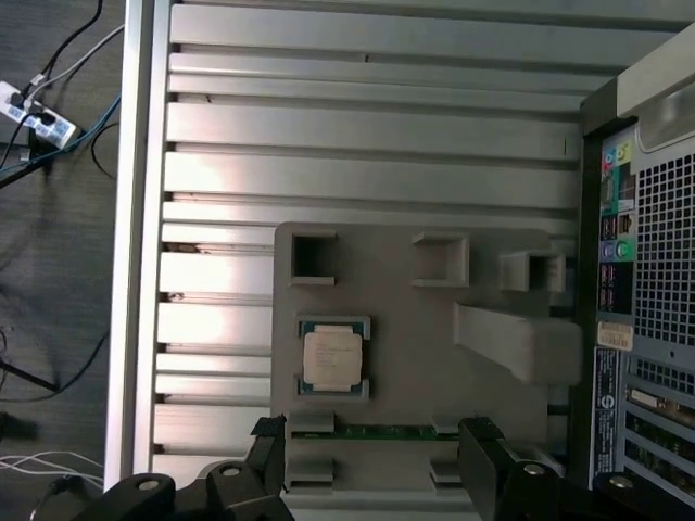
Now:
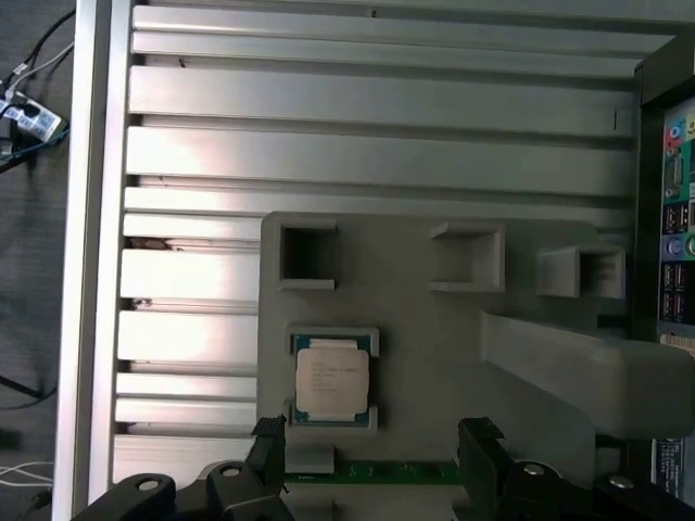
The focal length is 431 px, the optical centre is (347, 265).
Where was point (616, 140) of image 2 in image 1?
[564, 162]
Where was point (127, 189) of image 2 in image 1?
[165, 203]
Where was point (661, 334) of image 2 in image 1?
[599, 321]
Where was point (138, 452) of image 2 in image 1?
[174, 418]
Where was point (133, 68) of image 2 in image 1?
[169, 105]
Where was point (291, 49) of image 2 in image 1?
[299, 88]
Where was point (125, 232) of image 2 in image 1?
[163, 239]
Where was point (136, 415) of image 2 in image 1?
[172, 388]
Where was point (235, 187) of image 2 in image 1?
[253, 201]
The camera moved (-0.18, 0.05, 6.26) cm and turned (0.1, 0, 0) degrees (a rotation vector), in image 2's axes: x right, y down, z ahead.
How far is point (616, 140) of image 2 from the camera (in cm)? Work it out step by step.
Match in image 1: (564, 162)
Lens distortion: small
Corrected for the turn = (564, 162) rotated by (-0.1, 0, 0) degrees = (564, 163)
Parallax in x = 564 − 616 = -52 px
Pixels from centre = 564 − 347 = 217 px
Depth = (focal length × move right − pixels from centre × move ahead) ÷ parallax = (431 × (-0.18) − 217 × 6.26) ÷ (-52) = (-77.58 − 1358.42) ÷ (-52) = -1436 ÷ (-52) = 27.6 cm
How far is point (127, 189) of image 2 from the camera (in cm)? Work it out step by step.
Match in image 1: (165, 203)
Lens distortion: small
Corrected for the turn = (165, 203) rotated by (-0.1, 0, 0) degrees = (165, 204)
Parallax in x = 165 − 127 = 38 px
Pixels from centre = 165 − 347 = -182 px
Depth = (focal length × move right − pixels from centre × move ahead) ÷ parallax = (431 × (-0.18) − (-182) × 6.26) ÷ 38 = (-77.58 − (-1139.32)) ÷ 38 = 1061.74 ÷ 38 = 27.9 cm
